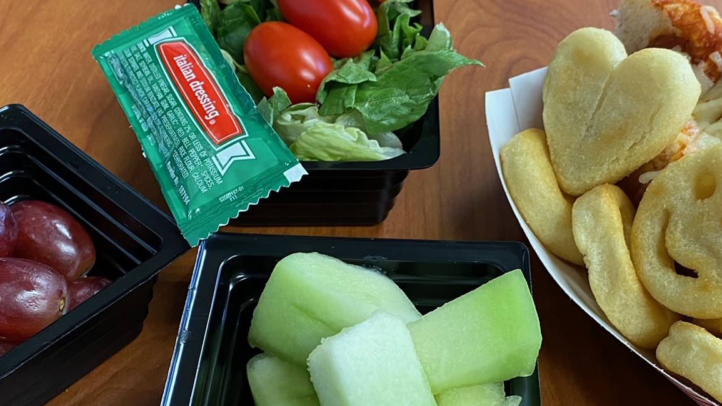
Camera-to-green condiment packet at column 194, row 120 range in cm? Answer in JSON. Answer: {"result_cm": 26.1}
